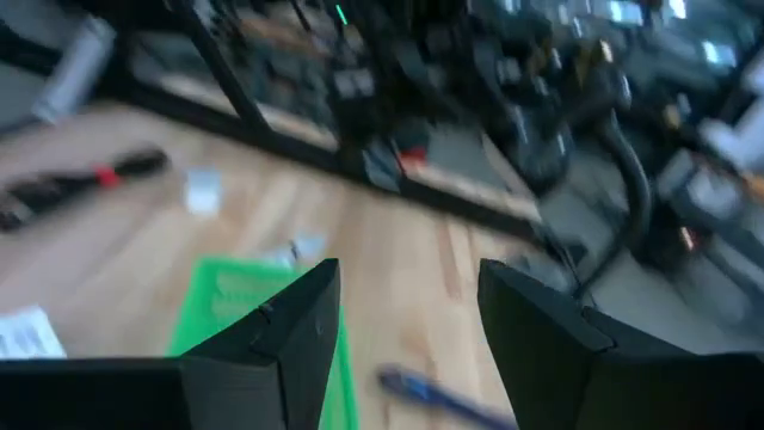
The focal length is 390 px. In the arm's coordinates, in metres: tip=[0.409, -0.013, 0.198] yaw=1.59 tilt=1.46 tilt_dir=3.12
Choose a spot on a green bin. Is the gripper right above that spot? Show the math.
Green bin: at (234, 284)
Going straight down, the gripper lands: below the image
Error right in the image ≈ -0.081 m
Error up in the image ≈ 0.161 m
Image right, in the arm's axes = (cos(yaw), sin(yaw)) = (cos(1.59), sin(1.59)) = (-0.019, 1.000)
Image up, in the arm's axes = (-sin(yaw), cos(yaw)) = (-1.000, -0.019)
Move = error right × image right + error up × image up = -0.081 × (-0.019, 1.000) + 0.161 × (-1.000, -0.019) = (-0.159, -0.084) m
Goal = tip + move = (0.409, -0.013) + (-0.159, -0.084) = (0.250, -0.097) m
Distance to move = √((-0.159)² + (-0.084)²) = 0.180 m
Lined up (within 0.02 m)? 0.180 ≥ 0.02, so no
